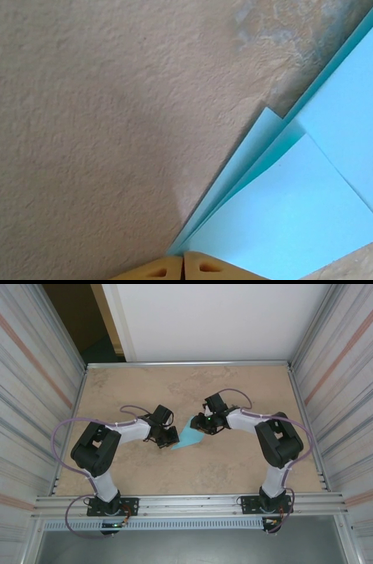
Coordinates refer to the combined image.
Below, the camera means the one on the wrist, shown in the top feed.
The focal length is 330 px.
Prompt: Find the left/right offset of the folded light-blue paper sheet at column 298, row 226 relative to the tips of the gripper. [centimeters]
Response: 4.0 centimeters to the right

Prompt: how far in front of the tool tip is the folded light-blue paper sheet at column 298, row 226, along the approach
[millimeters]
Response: 19 millimeters

